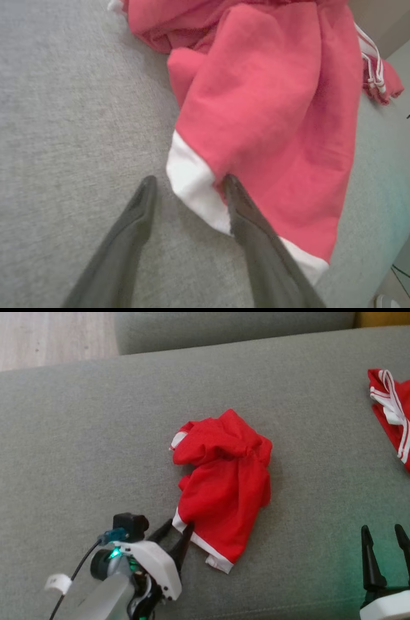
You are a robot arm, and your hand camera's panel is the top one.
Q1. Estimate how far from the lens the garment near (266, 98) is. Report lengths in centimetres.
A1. 9.7 cm.

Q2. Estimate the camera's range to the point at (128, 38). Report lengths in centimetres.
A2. 15.1 cm.

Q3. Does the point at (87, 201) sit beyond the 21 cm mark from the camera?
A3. No.

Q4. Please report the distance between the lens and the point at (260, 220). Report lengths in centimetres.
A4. 7.6 cm.

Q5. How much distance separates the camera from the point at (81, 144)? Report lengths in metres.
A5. 0.098 m.

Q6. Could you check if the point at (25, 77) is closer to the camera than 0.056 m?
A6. No.

